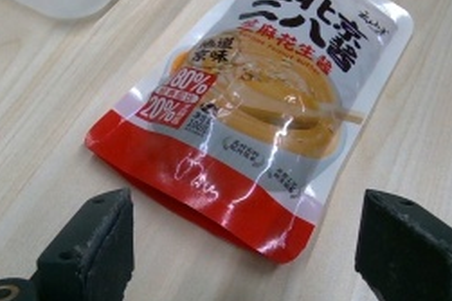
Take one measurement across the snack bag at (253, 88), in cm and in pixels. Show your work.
Real span: about 8.7 cm
Edge pixels: (179, 47), (352, 143)
Span in pixels = sqrt((352 - 179)^2 + (143 - 47)^2) = 198 px
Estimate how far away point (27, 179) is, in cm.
15.2
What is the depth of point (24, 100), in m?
0.167
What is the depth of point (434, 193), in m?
0.165
